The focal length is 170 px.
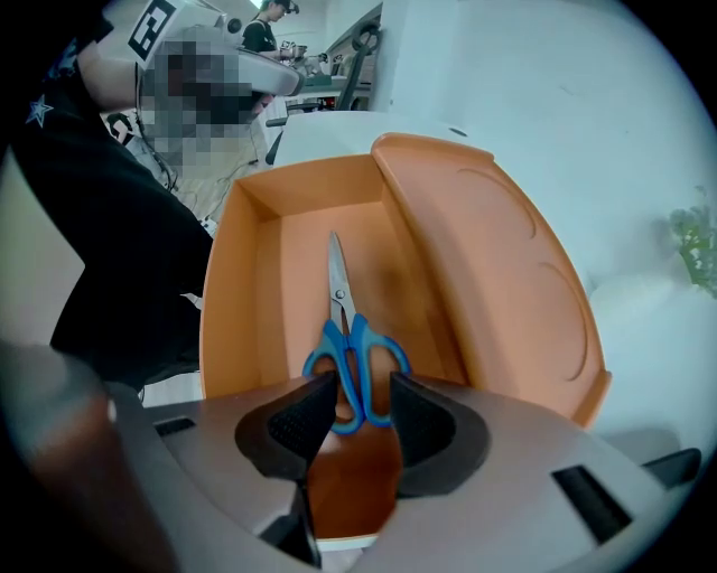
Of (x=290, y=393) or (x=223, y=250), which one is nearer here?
(x=290, y=393)

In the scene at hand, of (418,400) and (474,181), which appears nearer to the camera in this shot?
(418,400)

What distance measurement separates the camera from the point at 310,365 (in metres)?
0.121

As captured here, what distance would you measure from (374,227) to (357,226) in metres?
0.017

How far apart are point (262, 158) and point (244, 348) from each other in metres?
2.165

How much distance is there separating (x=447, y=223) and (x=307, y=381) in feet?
0.464

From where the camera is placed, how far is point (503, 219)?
123 mm

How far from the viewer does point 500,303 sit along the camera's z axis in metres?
0.091

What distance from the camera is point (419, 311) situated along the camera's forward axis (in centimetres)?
13.7

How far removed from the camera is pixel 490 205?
0.128m

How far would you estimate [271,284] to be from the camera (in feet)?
0.458

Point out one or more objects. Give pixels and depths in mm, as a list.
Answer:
- orange box (230,303): 102 mm

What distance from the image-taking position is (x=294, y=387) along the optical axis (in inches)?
2.99

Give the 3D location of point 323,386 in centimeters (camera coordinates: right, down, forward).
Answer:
(-2.1, 5.6, 8.6)

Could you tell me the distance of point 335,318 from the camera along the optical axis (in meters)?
0.120

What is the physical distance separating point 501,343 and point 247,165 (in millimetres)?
2277

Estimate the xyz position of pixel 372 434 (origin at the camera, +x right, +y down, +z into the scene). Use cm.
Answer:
(0.9, 11.0, 10.2)

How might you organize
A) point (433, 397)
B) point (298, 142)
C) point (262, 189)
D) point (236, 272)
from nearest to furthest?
1. point (433, 397)
2. point (236, 272)
3. point (262, 189)
4. point (298, 142)
